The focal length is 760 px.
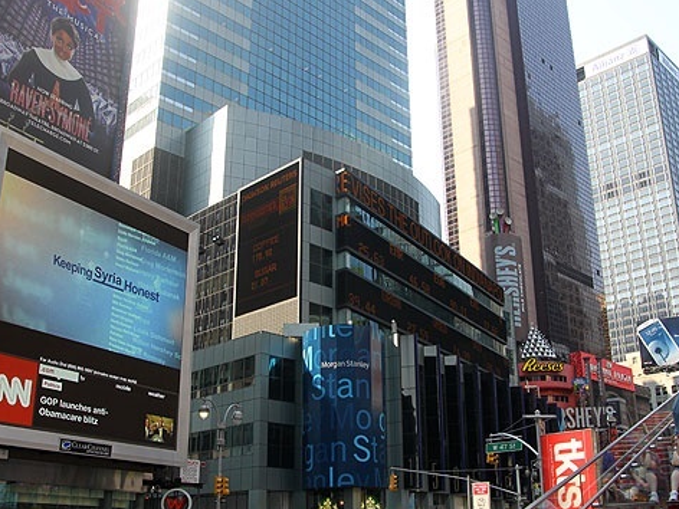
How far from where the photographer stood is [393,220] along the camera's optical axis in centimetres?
7261

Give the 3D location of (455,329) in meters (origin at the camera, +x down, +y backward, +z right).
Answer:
(7.94, -79.28, 12.14)

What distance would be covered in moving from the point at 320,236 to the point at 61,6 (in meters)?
29.1

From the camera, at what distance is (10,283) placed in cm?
2883

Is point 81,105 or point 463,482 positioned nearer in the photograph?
point 81,105

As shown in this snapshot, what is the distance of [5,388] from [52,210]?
7532mm

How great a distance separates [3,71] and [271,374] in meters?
29.2

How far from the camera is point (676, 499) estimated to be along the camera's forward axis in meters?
11.7

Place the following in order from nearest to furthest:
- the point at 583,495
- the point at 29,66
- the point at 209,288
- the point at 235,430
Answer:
1. the point at 583,495
2. the point at 29,66
3. the point at 235,430
4. the point at 209,288

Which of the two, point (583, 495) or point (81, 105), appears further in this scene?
point (81, 105)

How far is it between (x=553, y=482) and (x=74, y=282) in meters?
19.7

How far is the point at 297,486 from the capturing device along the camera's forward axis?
56558 mm

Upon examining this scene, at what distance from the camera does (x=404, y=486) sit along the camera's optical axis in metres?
57.4

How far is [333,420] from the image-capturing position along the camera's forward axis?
2186 inches

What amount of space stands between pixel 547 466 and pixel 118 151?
28945 mm

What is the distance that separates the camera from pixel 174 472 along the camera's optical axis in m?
37.6

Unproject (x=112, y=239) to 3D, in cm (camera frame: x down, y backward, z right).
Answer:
(-63, -3332, -978)

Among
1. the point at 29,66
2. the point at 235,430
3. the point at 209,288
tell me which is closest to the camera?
the point at 29,66

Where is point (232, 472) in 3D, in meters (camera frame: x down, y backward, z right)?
(16.32, -56.69, -8.02)

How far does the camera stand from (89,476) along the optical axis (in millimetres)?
33296

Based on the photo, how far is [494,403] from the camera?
2924 inches

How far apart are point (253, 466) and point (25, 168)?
1231 inches

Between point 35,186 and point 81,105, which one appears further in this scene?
point 81,105
